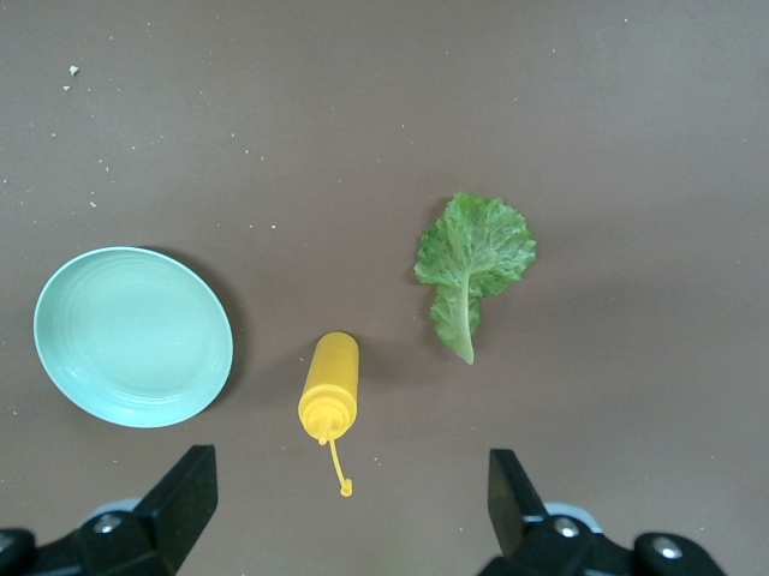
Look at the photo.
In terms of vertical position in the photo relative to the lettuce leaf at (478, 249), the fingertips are further down.
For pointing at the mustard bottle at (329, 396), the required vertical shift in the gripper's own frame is down.
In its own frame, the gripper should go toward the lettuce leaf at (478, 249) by 4 inches to the right and 3 inches up.
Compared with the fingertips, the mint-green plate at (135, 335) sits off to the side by 10 inches to the left.
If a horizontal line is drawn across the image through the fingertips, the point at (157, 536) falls below it.
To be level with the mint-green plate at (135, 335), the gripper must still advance 13 inches.
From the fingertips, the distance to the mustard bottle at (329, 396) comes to 8 inches.
